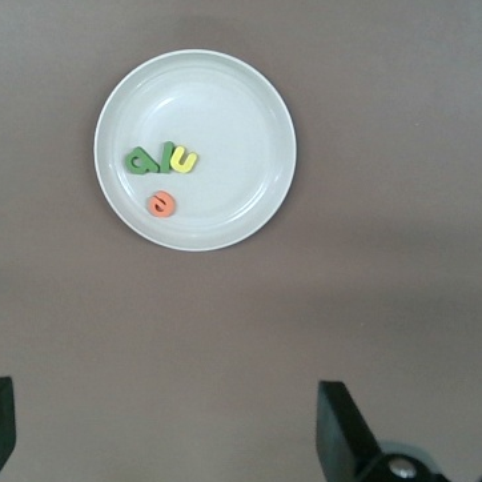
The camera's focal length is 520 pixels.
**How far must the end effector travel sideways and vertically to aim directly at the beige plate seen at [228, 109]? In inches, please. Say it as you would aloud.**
two inches right, four inches up

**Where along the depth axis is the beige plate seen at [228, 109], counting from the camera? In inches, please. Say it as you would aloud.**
twenty inches

